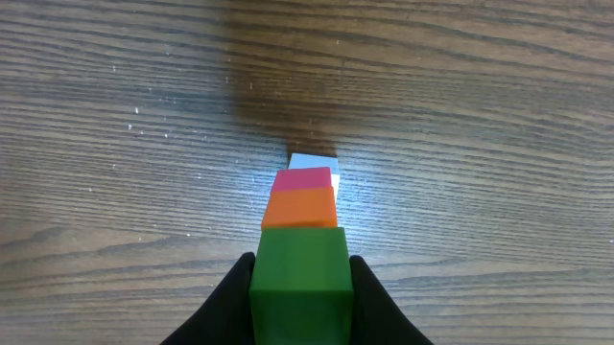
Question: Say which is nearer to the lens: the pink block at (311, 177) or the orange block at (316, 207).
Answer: The orange block.

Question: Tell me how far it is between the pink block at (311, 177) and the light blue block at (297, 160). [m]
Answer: Roughly 0.039 meters.

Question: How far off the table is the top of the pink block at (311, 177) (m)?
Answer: Roughly 0.053 meters.

